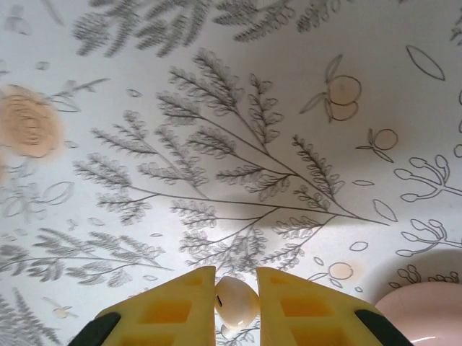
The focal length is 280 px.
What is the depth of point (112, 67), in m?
0.095
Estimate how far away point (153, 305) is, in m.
0.069
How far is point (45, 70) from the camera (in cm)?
10.1
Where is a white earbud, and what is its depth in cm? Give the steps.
Pixel: (235, 301)
Opposite edges: (237, 279), (237, 331)
Span in pixels = 331 - 279 = 52 px
Physical span ≈ 1.6 cm
Depth = focal length * physical span / span in pixels = 280 * 1.6 / 52 = 8.6 cm
